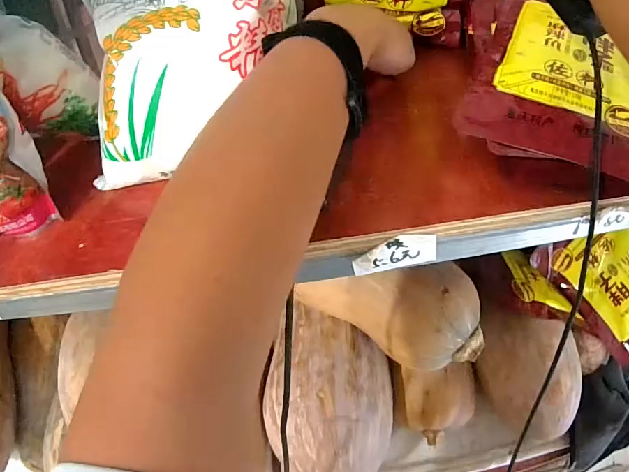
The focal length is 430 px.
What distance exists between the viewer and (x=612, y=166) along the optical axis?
0.247 meters

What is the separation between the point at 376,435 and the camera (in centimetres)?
43.2

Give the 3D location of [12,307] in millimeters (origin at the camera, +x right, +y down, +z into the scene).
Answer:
(-257, 59, 293)

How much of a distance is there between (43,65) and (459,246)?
1.177 feet

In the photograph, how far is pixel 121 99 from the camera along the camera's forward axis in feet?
0.911

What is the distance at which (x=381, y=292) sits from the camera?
40.8cm

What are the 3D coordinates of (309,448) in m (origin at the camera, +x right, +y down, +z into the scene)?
(-0.010, 0.222, 0.413)

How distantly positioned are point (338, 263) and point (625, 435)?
502 millimetres

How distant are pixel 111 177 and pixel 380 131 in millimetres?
222

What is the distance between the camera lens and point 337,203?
29.6cm

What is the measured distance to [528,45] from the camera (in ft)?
1.017

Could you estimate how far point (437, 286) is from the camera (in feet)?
1.281

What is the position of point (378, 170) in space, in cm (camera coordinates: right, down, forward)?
(4.7, -4.9, 31.4)

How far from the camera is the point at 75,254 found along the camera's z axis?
0.291 metres

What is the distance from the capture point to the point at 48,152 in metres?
0.380

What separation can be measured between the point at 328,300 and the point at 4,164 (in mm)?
329
